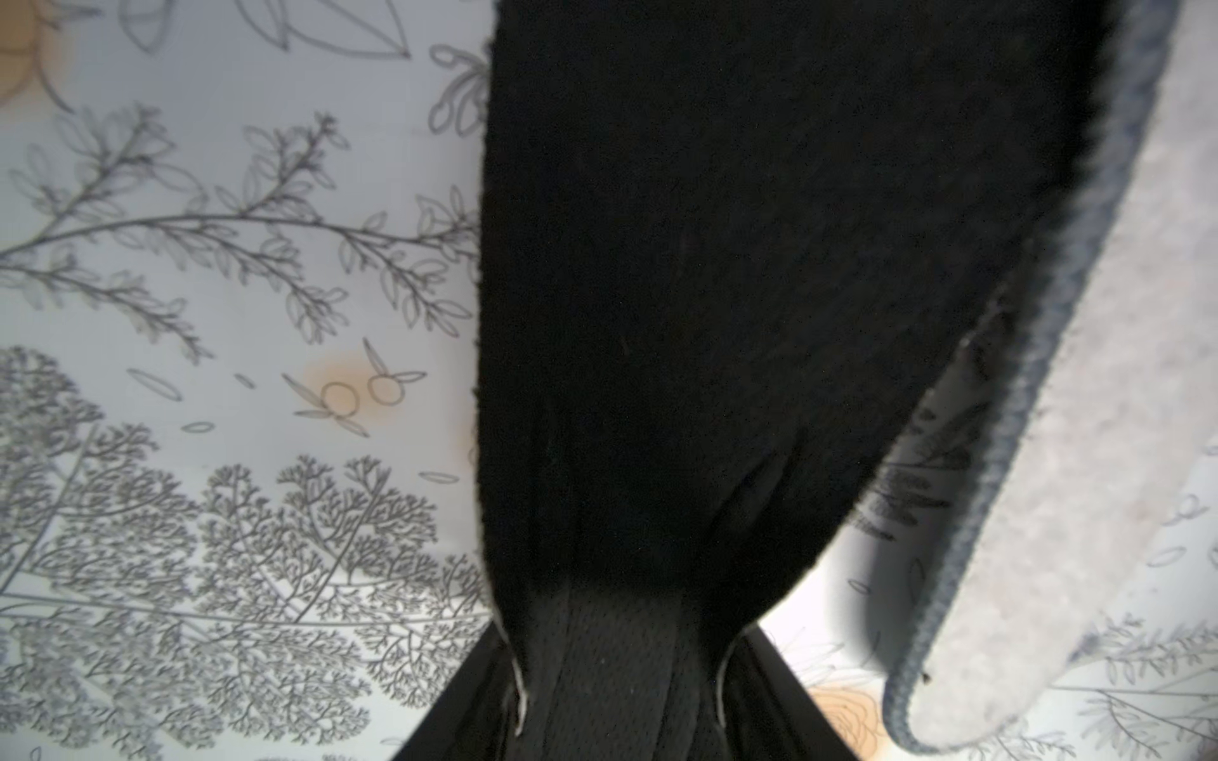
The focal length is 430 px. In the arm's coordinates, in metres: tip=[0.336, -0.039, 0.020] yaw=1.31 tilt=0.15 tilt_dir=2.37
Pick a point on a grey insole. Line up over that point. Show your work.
Grey insole: at (1087, 395)
Going straight down, the gripper lands at: (613, 599)
Gap right in the picture ≈ 0.077 m
Gap up in the picture ≈ 0.053 m
Picture right, in the arm's axes = (cos(yaw), sin(yaw)) = (cos(1.31), sin(1.31)) = (0.258, 0.966)
Picture up, in the arm's axes = (-sin(yaw), cos(yaw)) = (-0.966, 0.258)
Move = gap right · picture right + gap up · picture up = 0.077 · (0.258, 0.966) + 0.053 · (-0.966, 0.258) = (-0.031, 0.088) m
Goal = tip + move = (0.336, -0.039) + (-0.031, 0.088) = (0.305, 0.049) m
Length of the move = √((-0.031)² + 0.088²) = 0.093 m
Lined up already (within 0.02 m)? 0.093 ≥ 0.02, so no
